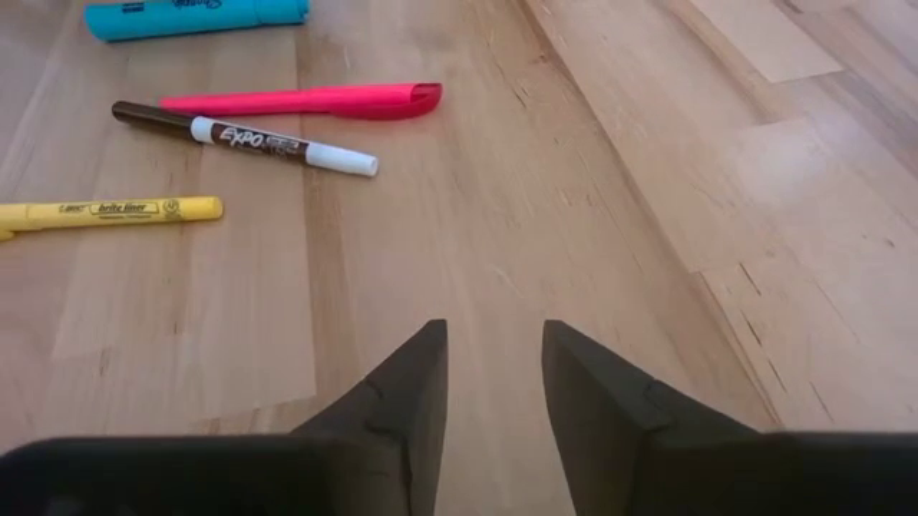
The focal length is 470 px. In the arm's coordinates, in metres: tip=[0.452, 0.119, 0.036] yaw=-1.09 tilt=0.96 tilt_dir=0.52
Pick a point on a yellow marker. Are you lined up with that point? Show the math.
Yellow marker: pixel (106, 211)
Spot straight below the gripper: (495, 401)
Gap right in the image ≈ -0.153 m
Gap up in the image ≈ 0.074 m
Image right, in the arm's axes = (cos(yaw), sin(yaw)) = (cos(-1.09), sin(-1.09)) = (0.462, -0.887)
Image up, in the arm's axes = (-sin(yaw), cos(yaw)) = (0.887, 0.462)
Move = gap right × image right + gap up × image up = -0.153 × (0.462, -0.887) + 0.074 × (0.887, 0.462) = (-0.005, 0.170) m
New position = tip + move = (0.452, 0.119) + (-0.005, 0.170) = (0.447, 0.289) m
Length of the move = √((-0.005)² + 0.170²) = 0.170 m
Lined up (within 0.02 m)? 0.170 ≥ 0.02, so no
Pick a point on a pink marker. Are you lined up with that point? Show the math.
Pink marker: pixel (310, 99)
Spot straight below the gripper: (495, 401)
Gap right in the image ≈ -0.080 m
Gap up in the image ≈ 0.140 m
Image right, in the arm's axes = (cos(yaw), sin(yaw)) = (cos(-1.09), sin(-1.09)) = (0.462, -0.887)
Image up, in the arm's axes = (-sin(yaw), cos(yaw)) = (0.887, 0.462)
Move = gap right × image right + gap up × image up = -0.080 × (0.462, -0.887) + 0.140 × (0.887, 0.462) = (0.087, 0.136) m
New position = tip + move = (0.452, 0.119) + (0.087, 0.136) = (0.539, 0.255) m
Length of the move = √(0.087² + 0.136²) = 0.161 m
Lined up (within 0.02 m)? 0.161 ≥ 0.02, so no
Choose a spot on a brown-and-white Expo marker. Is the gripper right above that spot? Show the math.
Brown-and-white Expo marker: pixel (245, 139)
Spot straight below the gripper: (495, 401)
Gap right in the image ≈ -0.105 m
Gap up in the image ≈ 0.114 m
Image right, in the arm's axes = (cos(yaw), sin(yaw)) = (cos(-1.09), sin(-1.09)) = (0.462, -0.887)
Image up, in the arm's axes = (-sin(yaw), cos(yaw)) = (0.887, 0.462)
Move = gap right × image right + gap up × image up = -0.105 × (0.462, -0.887) + 0.114 × (0.887, 0.462) = (0.053, 0.146) m
New position = tip + move = (0.452, 0.119) + (0.053, 0.146) = (0.505, 0.265) m
Length of the move = √(0.053² + 0.146²) = 0.155 m
Lined up (within 0.02 m)? 0.155 ≥ 0.02, so no
